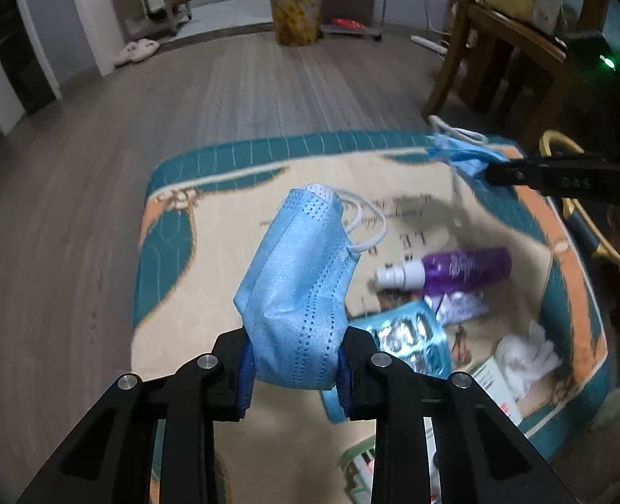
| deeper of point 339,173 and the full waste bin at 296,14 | the full waste bin at 296,14 |
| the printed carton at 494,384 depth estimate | 15 centimeters |
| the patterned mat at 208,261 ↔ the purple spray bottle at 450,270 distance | 19 centimeters |
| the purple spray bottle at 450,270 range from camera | 19 centimeters |
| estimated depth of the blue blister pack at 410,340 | 18 centimeters |
